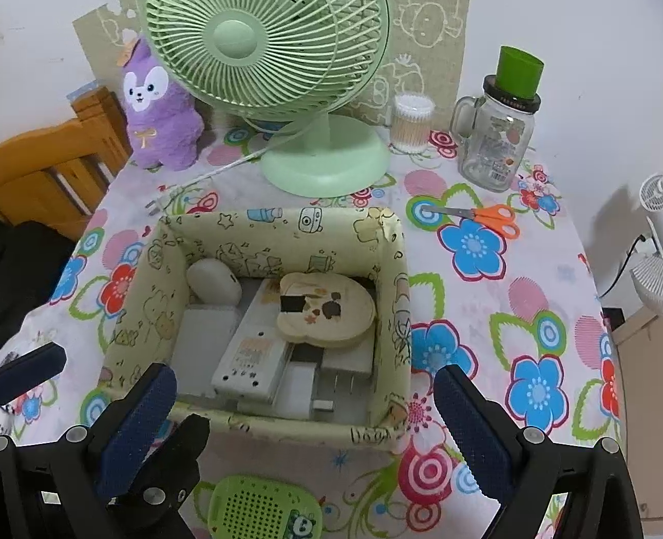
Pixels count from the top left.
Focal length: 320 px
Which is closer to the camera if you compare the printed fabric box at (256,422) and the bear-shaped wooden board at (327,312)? The printed fabric box
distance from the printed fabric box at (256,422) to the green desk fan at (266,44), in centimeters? 24.8 centimeters
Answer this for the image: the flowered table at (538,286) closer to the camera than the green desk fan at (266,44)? No
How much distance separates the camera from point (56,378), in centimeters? 24.8 centimeters
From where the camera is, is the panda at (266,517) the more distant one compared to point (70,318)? No
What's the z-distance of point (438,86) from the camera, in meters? 0.399 meters
